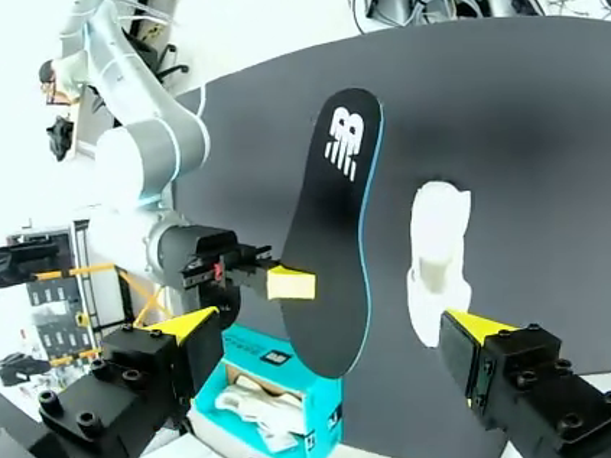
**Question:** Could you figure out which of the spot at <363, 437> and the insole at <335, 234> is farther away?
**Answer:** the spot at <363, 437>

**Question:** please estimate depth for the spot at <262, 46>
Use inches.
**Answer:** 65 in

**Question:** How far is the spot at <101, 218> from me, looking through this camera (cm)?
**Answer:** 37 cm

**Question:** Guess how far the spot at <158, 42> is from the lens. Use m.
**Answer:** 2.34 m

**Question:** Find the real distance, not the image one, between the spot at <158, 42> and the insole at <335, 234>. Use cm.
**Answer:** 314 cm

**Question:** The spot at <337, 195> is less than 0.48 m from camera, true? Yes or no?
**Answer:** yes

